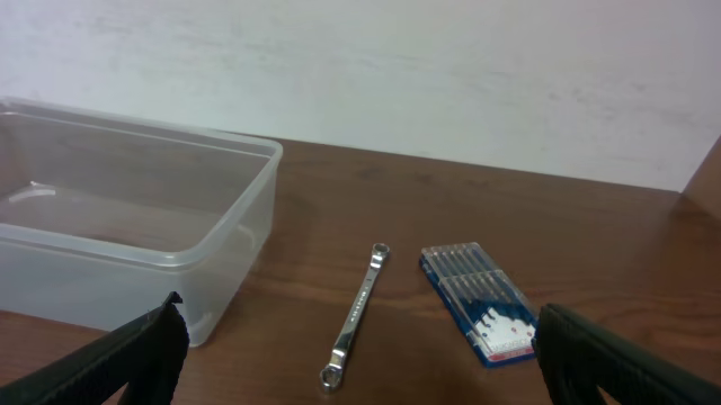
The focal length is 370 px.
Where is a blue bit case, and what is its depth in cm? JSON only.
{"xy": [479, 303], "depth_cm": 33.2}
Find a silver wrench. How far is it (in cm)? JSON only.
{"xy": [355, 315], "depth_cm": 31.4}
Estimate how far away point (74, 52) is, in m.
0.547
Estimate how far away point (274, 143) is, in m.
0.359
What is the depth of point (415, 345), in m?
0.296
